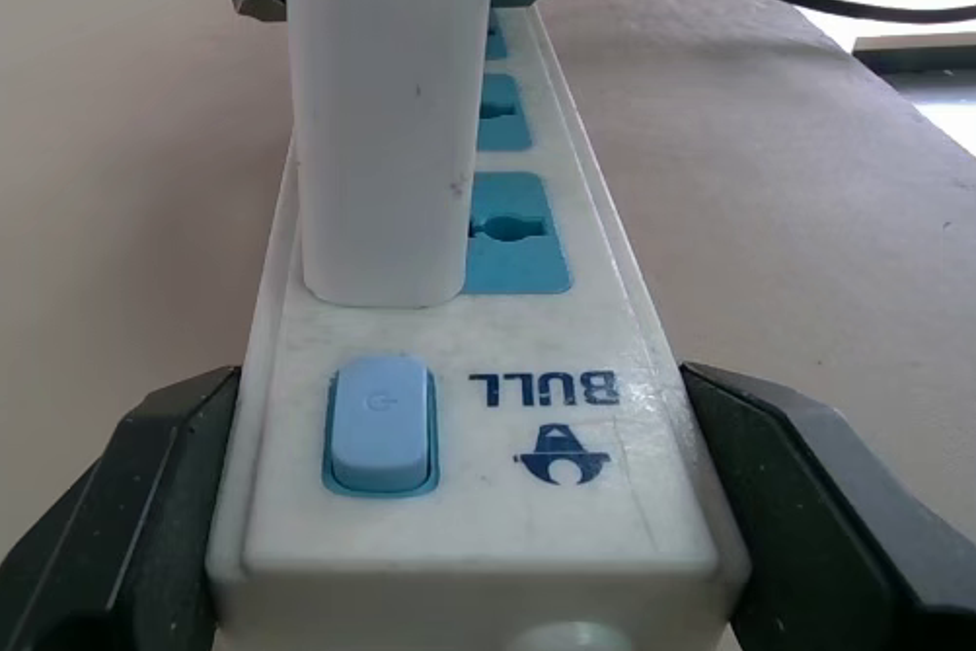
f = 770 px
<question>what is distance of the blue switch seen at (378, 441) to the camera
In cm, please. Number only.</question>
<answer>8.6</answer>
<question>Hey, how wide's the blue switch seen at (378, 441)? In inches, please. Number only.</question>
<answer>0.5</answer>
